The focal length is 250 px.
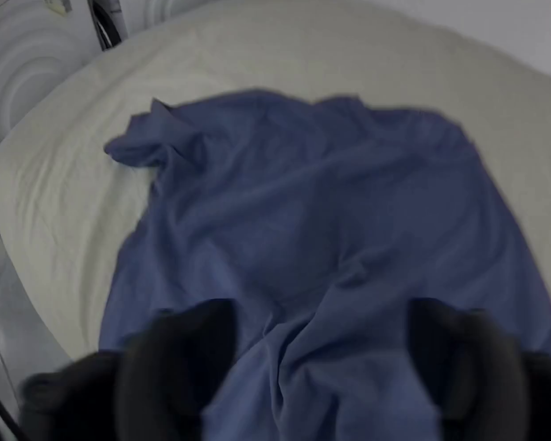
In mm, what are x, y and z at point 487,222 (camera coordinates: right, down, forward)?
(202, 9, 183)

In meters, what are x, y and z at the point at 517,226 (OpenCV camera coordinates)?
(0.245, 0.016, 0.176)

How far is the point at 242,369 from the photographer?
0.164 meters

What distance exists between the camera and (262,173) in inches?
8.80

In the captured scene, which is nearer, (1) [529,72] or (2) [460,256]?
(2) [460,256]

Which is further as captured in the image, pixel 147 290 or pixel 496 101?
pixel 496 101

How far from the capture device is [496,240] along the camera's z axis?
0.567 feet

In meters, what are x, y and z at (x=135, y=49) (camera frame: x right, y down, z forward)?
(-0.329, -0.353, 0.417)

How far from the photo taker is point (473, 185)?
0.204 m

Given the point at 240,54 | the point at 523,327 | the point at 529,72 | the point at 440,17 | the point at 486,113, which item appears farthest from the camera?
the point at 440,17

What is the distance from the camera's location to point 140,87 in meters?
0.327

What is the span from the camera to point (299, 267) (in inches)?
7.22

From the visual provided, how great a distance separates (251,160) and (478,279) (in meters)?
0.232

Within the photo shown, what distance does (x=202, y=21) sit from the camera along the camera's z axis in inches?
18.92

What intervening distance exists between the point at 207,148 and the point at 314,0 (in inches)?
28.38

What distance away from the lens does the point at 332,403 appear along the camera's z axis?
0.151 metres

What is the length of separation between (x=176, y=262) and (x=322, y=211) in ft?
0.409

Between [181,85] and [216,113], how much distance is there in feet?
0.396

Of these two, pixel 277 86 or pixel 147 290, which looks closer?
pixel 147 290

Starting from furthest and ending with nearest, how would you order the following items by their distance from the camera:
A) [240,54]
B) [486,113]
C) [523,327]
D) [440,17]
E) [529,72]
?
1. [440,17]
2. [529,72]
3. [240,54]
4. [486,113]
5. [523,327]

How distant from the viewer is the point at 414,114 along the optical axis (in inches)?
9.69

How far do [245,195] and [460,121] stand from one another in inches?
12.04

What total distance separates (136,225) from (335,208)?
0.176 m
